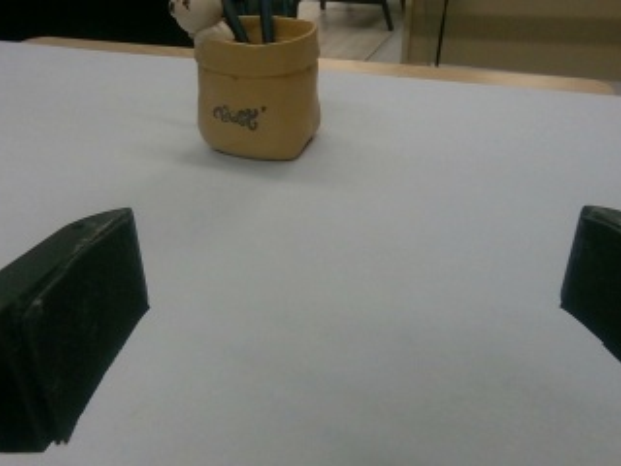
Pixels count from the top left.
[request] what's the real distance the spot at pixel (169, 420) to the spot at pixel (571, 371)
(Unit: centimetres)
[reply] 14.7
[request] How far does the camera sit from the spot at pixel (571, 371)? (Unit: centimetres)
[reply] 15.2
[request] Looking at this photo, what's the depth of the spot at pixel (458, 230)? (Unit: centimetres)
[reply] 22.0
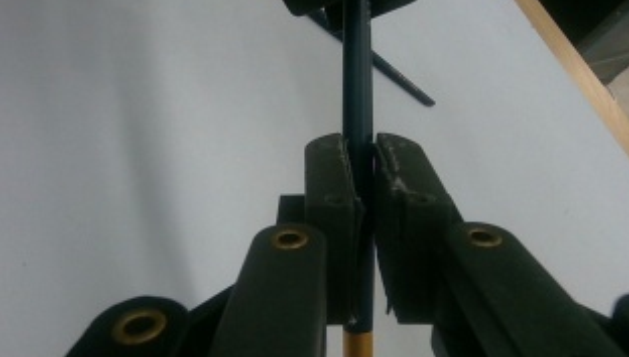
[request] what's the real distance the spot at pixel (353, 210) to the spot at pixel (357, 140)
(Unit: centimetres)
[reply] 2.7
[request] How far does the camera sit from the spot at pixel (134, 9)? (Unit: centimetres)
[reply] 24.4
[request] Looking at this photo, what's the depth of the spot at pixel (313, 15)? (Unit: centimetres)
[reply] 29.5
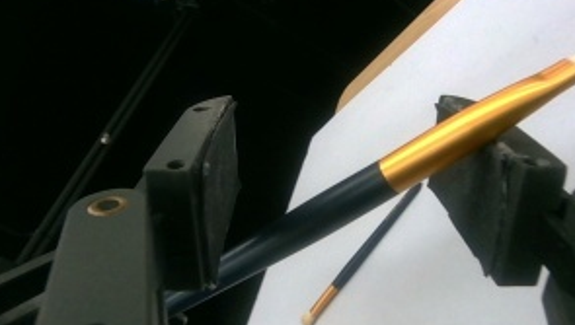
[request] what's the real distance the spot at pixel (238, 6) to the spot at pixel (264, 154)
(Unit: centimetres)
[reply] 50.0
[request] How far does the camera sit from the spot at pixel (264, 154)? (Unit: centimetres)
[reply] 140.2
[request] Looking at this photo, what's the depth of the spot at pixel (18, 252)? (Unit: centimetres)
[reply] 111.7
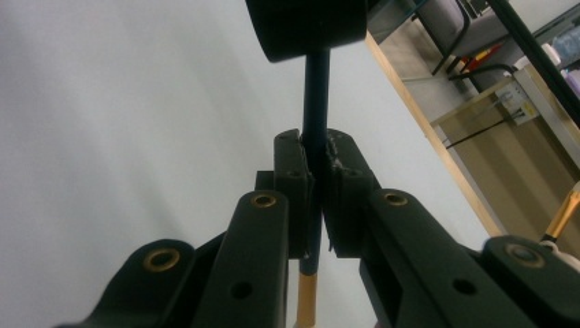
[request] what's the real distance the spot at pixel (342, 260) to the spot at pixel (499, 130)
(Unit: centimetres)
[reply] 143.3
[request] How far does the camera sit from the spot at pixel (527, 90)? (Unit: centimetres)
[reply] 120.5
[request] Looking at this photo, what's the depth of the spot at pixel (342, 260)? (Unit: centimetres)
[reply] 20.4
